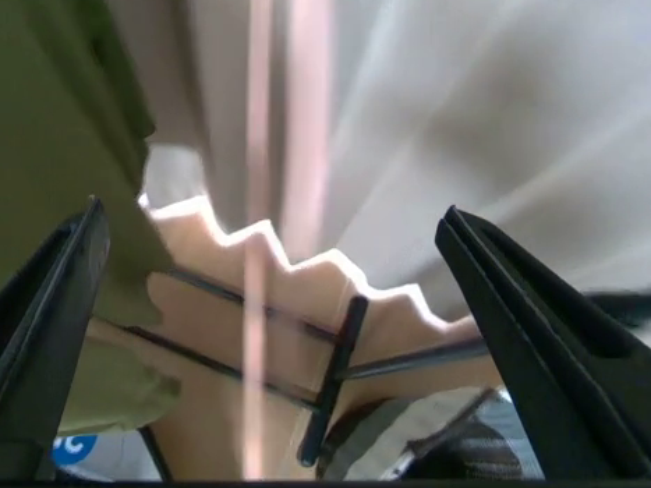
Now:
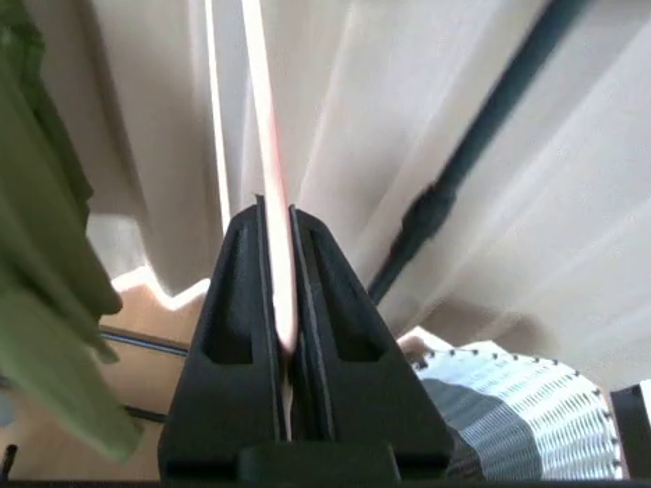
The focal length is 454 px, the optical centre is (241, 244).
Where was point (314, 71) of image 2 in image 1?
[462, 47]
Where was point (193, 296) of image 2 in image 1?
[247, 235]
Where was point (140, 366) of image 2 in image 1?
[184, 300]
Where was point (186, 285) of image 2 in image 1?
[244, 223]
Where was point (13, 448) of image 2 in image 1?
hidden
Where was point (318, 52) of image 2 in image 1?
[477, 24]
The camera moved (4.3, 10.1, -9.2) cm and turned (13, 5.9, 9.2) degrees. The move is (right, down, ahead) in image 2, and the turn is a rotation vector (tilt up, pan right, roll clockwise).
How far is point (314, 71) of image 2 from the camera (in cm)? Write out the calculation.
Same point in image 1: (462, 47)
Lens distortion: small
Without the rotation = (462, 47) rotated by (-13, -5.9, -9.2) degrees = (371, 140)
Disparity in y = 140 − 71 = 69 px
Pixels from centre = 140 − 244 = -104 px
Depth = (focal length × move down − pixels from centre × move ahead) ÷ disparity = (454 × 10.1 − (-104) × (-9.2)) ÷ 69 = (4585.4 − 956.8) ÷ 69 = 3628.6 ÷ 69 = 52.6 cm
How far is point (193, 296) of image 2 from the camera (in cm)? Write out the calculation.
Same point in image 1: (247, 235)
Lens distortion: small
Without the rotation = (247, 235) rotated by (-13, -5.9, -9.2) degrees = (207, 342)
Disparity in y = 342 − 296 = 46 px
Pixels from centre = 342 − 244 = 98 px
Depth = (focal length × move down − pixels from centre × move ahead) ÷ disparity = (454 × 10.1 − 98 × (-9.2)) ÷ 46 = (4585.4 − (-901.6)) ÷ 46 = 5487 ÷ 46 = 119.3 cm
